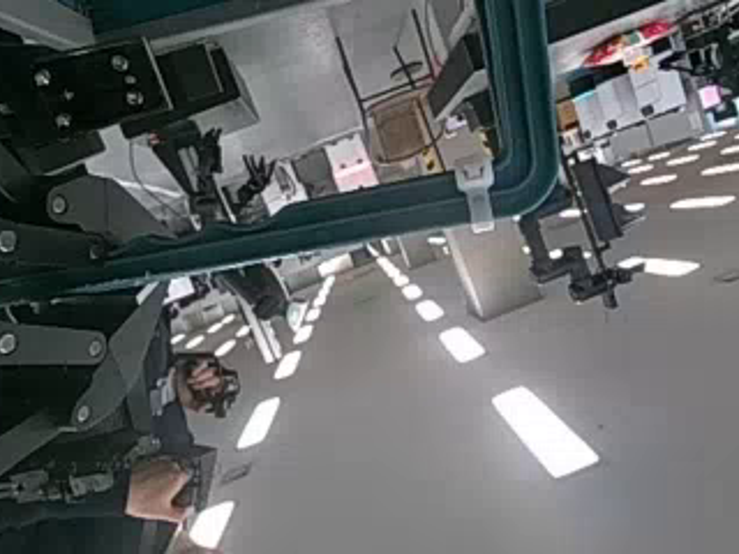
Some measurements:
### distance from the spot at (419, 222) to the teal handle at pixel (354, 208)? Reply in plain English.
Looks like 24 millimetres.

### distance from the spot at (370, 208) to the spot at (234, 250)? Reply in plain English.
That's roughly 50 millimetres.

### Give the 3D distance separating the spot at (488, 192) and the spot at (481, 192). Reply in plain English.
The distance is about 3 millimetres.

### Range to the teal handle at pixel (354, 208)? Reply in plain English.
About 182 millimetres.

### What depth does the camera see the spot at (234, 250) at? Reply in plain English.
The camera is 176 millimetres from the spot at (234, 250).

### Depth of the spot at (326, 231) from the viewer? Reply in plain English.
I'd say 183 millimetres.

